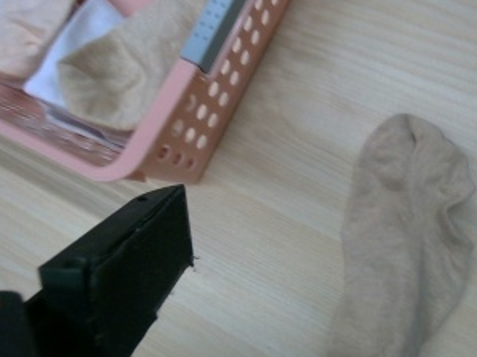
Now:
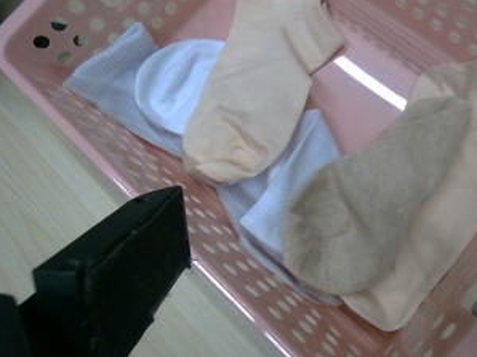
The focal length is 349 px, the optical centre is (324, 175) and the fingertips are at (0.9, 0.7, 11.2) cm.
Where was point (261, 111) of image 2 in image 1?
[41, 3]
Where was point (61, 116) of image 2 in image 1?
out of view
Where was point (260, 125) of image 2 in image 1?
[37, 12]
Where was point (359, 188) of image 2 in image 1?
[136, 38]
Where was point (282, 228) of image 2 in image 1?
[58, 81]
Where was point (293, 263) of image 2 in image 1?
[75, 107]
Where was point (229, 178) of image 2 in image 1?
[25, 69]
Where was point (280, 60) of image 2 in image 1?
out of view
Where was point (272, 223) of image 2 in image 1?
[56, 84]
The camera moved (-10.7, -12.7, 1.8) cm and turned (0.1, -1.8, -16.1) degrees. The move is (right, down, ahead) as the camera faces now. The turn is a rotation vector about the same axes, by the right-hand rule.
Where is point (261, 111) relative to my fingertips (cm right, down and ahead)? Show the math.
Same point in image 1: (41, 3)
Lens distortion: small
Corrected for the turn = (41, 3) rotated by (-0.1, 1.8, 16.1) degrees = (116, -61)
Disparity in y = -61 - 111 = -172 px
Pixels from centre = -61 - 175 = -236 px
Depth = (focal length * move down - pixels from centre * move ahead) / disparity = (349 * (-12.7) - (-236) * 1.8) / (-172) = (-4432.3 - (-424.8)) / (-172) = -4007.5 / (-172) = 23.3 cm
Right of the camera = (x - centre x) * depth / focal length = (261 - 324) * 23.3 / 349 = -4.2 cm
Down from the camera = (y - centre y) * depth / focal length = (111 - 175) * 23.3 / 349 = -4.3 cm
Offset = (right, down, depth) - fingertips = (-4.2, -4.3, 23.3) - (0.9, 0.7, 11.2) = (-5.1, -5.0, 12.1) cm
Would the fingertips close on that exact spot? no
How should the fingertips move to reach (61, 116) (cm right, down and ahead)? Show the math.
Same point in image 1: out of view, so can't triangulate
Depth by eye ≈ 18.3 cm
Right of the camera ≈ -13.9 cm
Down from the camera ≈ -3.2 cm
Offset = (right, down, depth) - fingertips = (-13.9, -3.2, 18.3) - (0.9, 0.7, 11.2) = (-14.8, -3.9, 7.1) cm
Would the fingertips close on that exact spot? no
